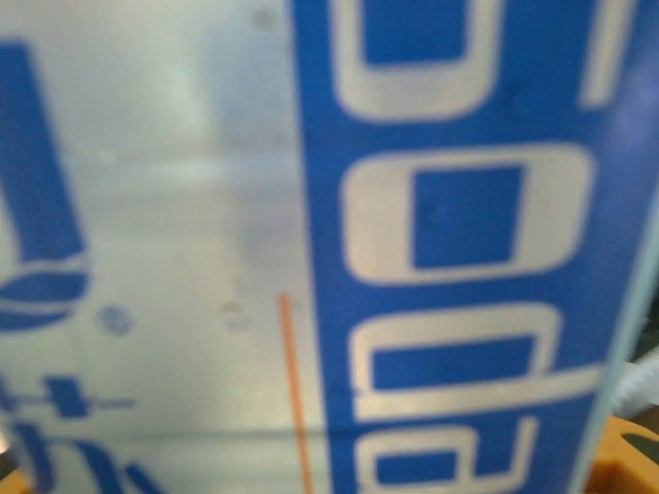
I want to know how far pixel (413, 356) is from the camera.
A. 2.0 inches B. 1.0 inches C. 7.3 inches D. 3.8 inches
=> A.
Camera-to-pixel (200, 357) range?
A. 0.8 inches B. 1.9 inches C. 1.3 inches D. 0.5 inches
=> B.
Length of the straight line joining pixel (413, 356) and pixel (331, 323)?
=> 0.4 inches
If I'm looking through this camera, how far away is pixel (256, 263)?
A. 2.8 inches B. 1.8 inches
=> B.
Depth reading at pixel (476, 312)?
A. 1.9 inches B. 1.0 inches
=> A.
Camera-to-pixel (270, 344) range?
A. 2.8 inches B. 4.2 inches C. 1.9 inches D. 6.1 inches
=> C.
